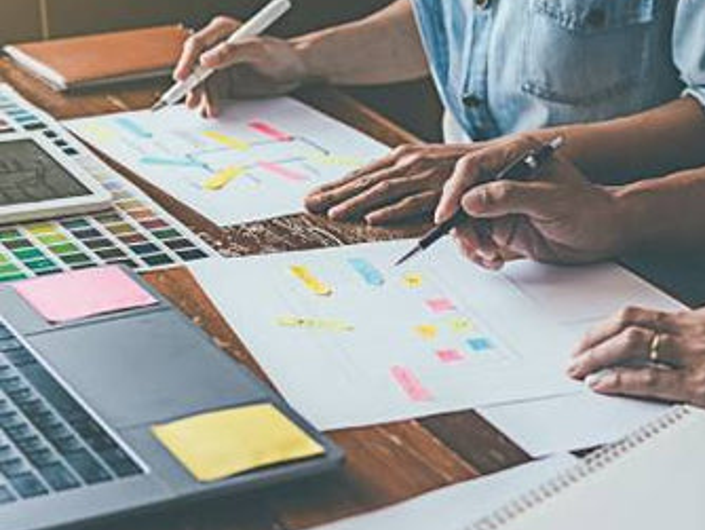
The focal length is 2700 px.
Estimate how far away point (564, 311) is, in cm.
160.4
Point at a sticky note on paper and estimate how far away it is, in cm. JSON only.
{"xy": [235, 442], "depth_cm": 137.9}
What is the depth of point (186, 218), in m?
1.744
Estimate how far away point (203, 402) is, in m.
1.420
